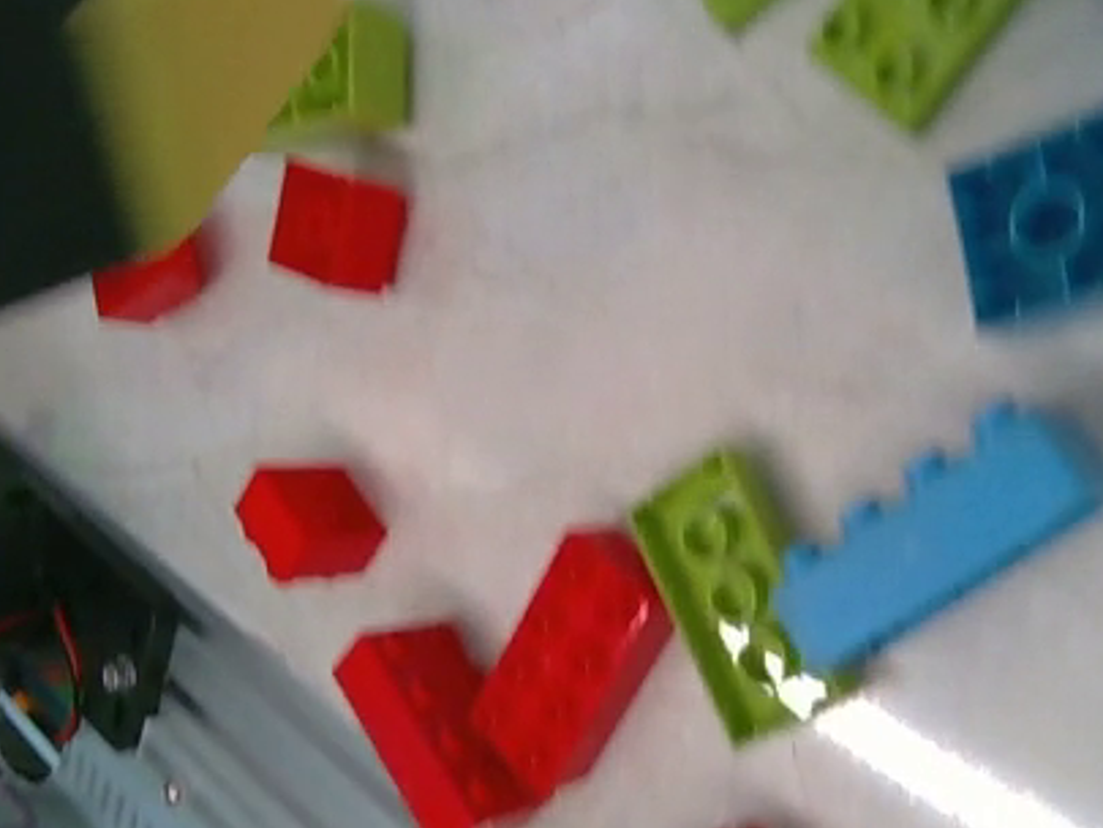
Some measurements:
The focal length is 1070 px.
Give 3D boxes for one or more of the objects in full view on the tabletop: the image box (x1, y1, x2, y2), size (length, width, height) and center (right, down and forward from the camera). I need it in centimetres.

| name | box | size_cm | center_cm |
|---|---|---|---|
| red toy brick | [471, 528, 673, 798] | [6.6, 3.4, 2.0] | [0.9, 6.2, 26.8] |

